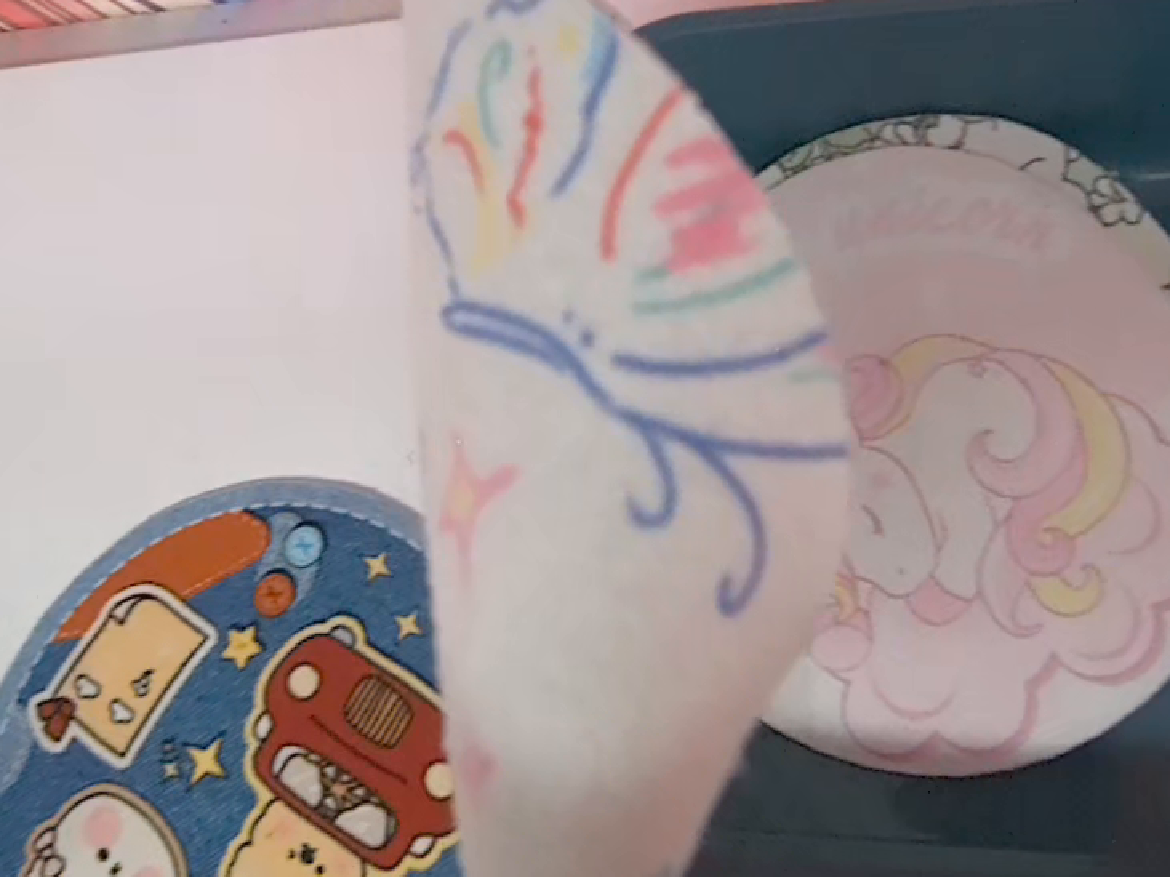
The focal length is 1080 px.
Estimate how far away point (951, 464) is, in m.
0.322
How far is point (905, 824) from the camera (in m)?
0.292
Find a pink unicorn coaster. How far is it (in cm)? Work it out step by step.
Position in the image: (1041, 362)
Edge pixels: (1006, 121), (1012, 768)
Span in pixels = sqrt((1012 - 1006)**2 + (768 - 121)**2) = 647 px
Physical span ~ 18.6 cm
Distance from the camera = focal length * physical span / span in pixels = 1080 * 18.6 / 647 = 31.0 cm
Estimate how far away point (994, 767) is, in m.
0.290
